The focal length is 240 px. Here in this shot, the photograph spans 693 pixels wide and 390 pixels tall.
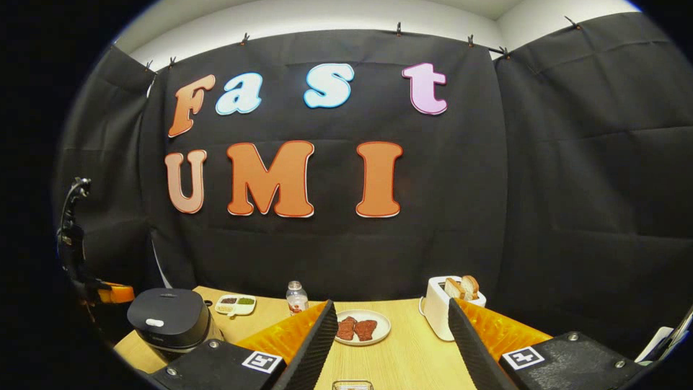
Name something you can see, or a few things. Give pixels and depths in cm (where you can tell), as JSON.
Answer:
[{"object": "bench", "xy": [402, 369], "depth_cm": 39.4}, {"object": "rice cooker", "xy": [167, 321]}]

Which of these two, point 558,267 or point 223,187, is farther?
point 223,187

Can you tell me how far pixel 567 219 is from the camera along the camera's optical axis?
49.6 cm

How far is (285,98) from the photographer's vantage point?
0.84 metres

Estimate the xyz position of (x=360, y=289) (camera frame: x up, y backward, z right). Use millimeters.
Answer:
(-433, -862, 43)

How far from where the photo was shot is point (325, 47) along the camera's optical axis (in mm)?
823

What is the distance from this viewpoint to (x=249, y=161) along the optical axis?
84.7 cm

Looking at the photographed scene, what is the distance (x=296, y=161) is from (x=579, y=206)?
1.02 m

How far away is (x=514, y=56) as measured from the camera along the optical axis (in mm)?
664

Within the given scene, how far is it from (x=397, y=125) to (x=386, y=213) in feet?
1.24

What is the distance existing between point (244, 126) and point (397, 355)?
1038 mm

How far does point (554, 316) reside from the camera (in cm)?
45.1

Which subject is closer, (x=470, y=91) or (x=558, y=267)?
(x=558, y=267)

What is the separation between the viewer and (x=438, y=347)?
0.46 m

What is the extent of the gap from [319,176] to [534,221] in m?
0.84

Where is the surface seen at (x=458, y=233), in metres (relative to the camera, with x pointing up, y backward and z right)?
(-0.178, -0.828, 0.442)

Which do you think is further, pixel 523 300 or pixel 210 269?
pixel 210 269

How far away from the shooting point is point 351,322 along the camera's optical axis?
0.64m
